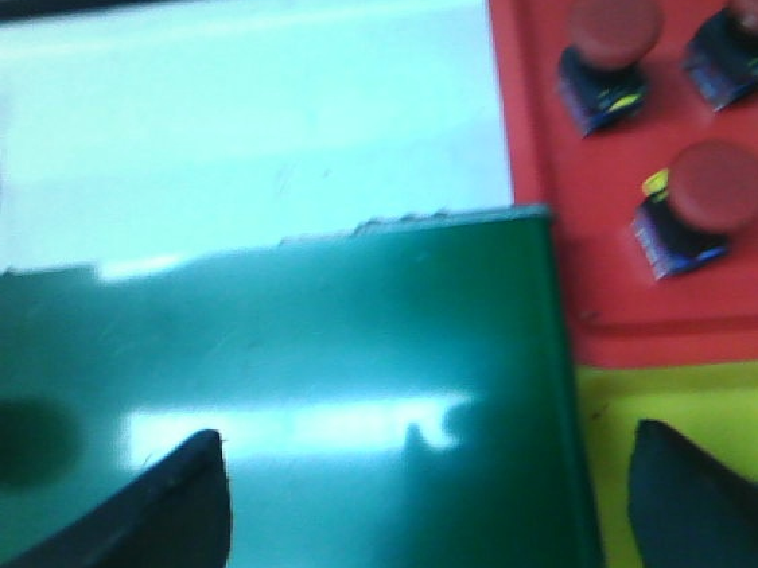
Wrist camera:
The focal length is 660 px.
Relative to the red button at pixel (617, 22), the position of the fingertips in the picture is lower.
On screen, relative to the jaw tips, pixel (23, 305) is higher.
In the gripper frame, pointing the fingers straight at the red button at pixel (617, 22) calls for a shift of 0.072 m right and 0.080 m up.
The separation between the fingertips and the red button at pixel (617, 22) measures 0.221 m.
